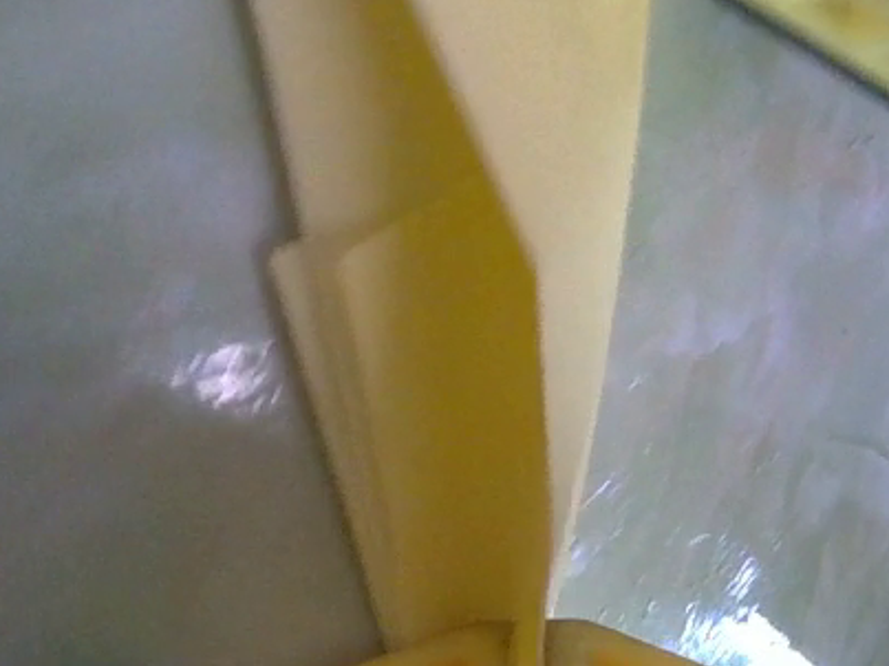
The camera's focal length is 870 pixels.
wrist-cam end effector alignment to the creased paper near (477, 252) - left by 0.5 cm, then up by 4.1 cm
